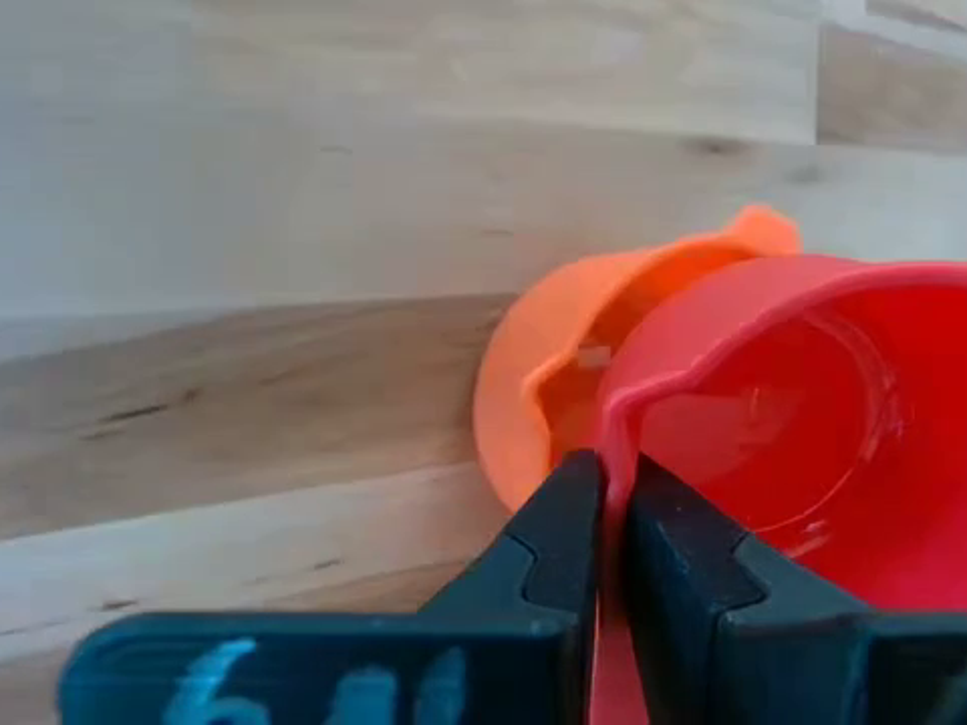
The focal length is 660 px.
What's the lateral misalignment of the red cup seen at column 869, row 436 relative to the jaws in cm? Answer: Right: 5.8 cm.
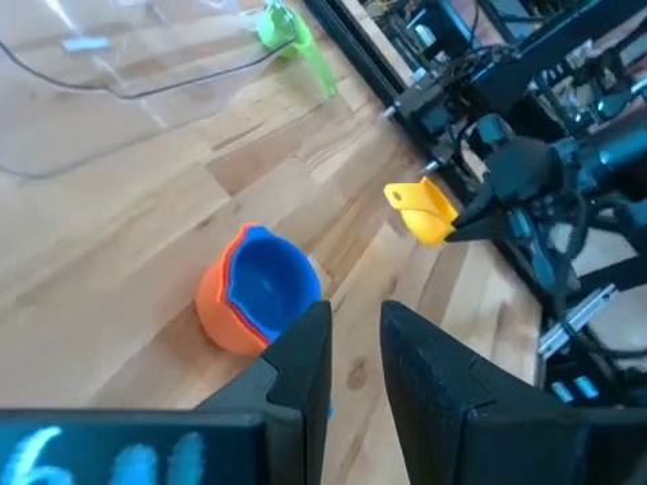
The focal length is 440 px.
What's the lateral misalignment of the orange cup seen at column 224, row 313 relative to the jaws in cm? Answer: Left: 7.5 cm.
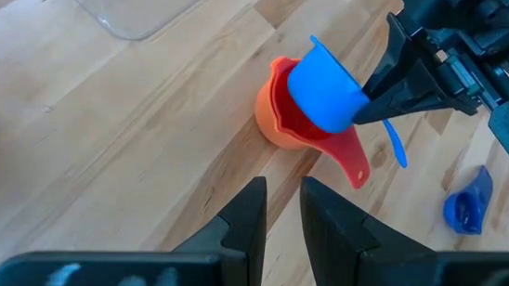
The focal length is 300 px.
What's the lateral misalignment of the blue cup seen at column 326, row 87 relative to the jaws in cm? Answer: Right: 4.1 cm.
